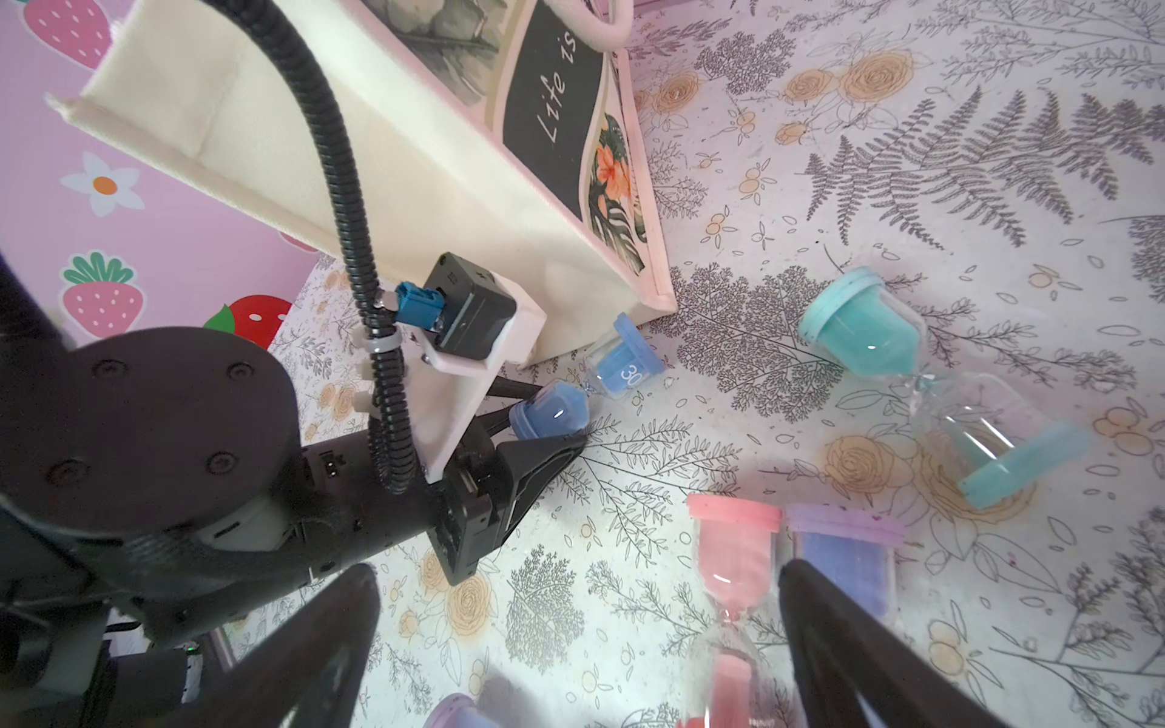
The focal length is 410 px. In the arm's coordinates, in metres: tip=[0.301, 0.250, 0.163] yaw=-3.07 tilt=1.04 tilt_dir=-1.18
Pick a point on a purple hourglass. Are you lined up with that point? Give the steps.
Purple hourglass: pixel (844, 554)
Going straight down, the gripper lands at: (704, 592)
Error right in the image ≈ 0.061 m
Error up in the image ≈ 0.013 m
Image right, in the arm's axes = (cos(yaw), sin(yaw)) = (cos(-3.07), sin(-3.07)) = (-0.997, -0.072)
Image up, in the arm's axes = (-sin(yaw), cos(yaw)) = (0.072, -0.997)
Move = error right * image right + error up * image up = 0.061 * (-0.997, -0.072) + 0.013 * (0.072, -0.997) = (-0.060, -0.017) m
New position = tip + move = (0.301, 0.250) + (-0.060, -0.017) = (0.241, 0.233) m
Distance to move = sqrt((-0.060)^2 + (-0.017)^2) = 0.062 m
Lined up (within 0.02 m)? 0.062 >= 0.02, so no
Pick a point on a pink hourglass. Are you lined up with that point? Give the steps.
Pink hourglass: pixel (733, 554)
Going straight down, the gripper lands at: (704, 592)
Error right in the image ≈ 0.017 m
Error up in the image ≈ 0.015 m
Image right, in the arm's axes = (cos(yaw), sin(yaw)) = (cos(-3.07), sin(-3.07)) = (-0.997, -0.072)
Image up, in the arm's axes = (-sin(yaw), cos(yaw)) = (0.072, -0.997)
Move = error right * image right + error up * image up = 0.017 * (-0.997, -0.072) + 0.015 * (0.072, -0.997) = (-0.016, -0.016) m
New position = tip + move = (0.301, 0.250) + (-0.016, -0.016) = (0.285, 0.234) m
Distance to move = sqrt((-0.016)^2 + (-0.016)^2) = 0.023 m
Lined up (within 0.02 m)? 0.023 >= 0.02, so no
